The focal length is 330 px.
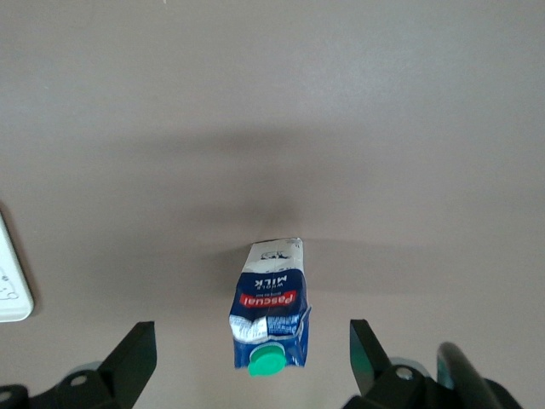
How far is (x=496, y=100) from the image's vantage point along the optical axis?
400mm

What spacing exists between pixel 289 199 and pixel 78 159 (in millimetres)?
311

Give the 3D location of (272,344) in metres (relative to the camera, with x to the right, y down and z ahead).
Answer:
(-0.002, 0.124, 0.294)

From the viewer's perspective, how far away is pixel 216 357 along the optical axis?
55.4 centimetres

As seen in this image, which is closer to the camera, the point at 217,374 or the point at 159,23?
the point at 159,23

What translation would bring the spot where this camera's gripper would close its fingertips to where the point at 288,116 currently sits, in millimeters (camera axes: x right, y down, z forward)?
(29, -176, 265)

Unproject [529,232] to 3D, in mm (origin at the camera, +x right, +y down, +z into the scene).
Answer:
(346, 36, 443)

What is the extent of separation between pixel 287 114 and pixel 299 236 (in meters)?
0.171

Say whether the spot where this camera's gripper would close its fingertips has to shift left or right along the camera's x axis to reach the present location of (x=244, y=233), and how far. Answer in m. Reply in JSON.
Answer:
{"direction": "left", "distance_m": 0.033}

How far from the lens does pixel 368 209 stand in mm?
455

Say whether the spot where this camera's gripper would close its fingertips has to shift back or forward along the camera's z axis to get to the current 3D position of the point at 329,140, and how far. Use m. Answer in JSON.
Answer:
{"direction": "forward", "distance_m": 0.269}

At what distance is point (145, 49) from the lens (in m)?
0.421

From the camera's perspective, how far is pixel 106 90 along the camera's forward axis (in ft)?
1.446

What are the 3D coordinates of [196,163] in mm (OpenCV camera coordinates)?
(-109, -59, 459)

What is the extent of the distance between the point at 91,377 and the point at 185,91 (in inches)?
15.39

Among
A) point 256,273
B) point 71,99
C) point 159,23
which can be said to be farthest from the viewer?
point 71,99

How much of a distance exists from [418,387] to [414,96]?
387 mm

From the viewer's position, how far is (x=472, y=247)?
0.457 meters

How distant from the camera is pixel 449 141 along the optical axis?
0.419m

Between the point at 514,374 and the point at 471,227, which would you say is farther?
the point at 514,374

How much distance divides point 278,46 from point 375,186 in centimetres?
21.9

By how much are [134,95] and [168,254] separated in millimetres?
233

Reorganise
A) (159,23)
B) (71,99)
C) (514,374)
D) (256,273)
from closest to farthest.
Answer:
(256,273) < (159,23) < (71,99) < (514,374)

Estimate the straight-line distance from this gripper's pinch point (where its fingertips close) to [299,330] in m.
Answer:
0.147

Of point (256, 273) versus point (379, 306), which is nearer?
point (256, 273)

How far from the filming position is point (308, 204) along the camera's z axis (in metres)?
0.461

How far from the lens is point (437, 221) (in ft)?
1.480
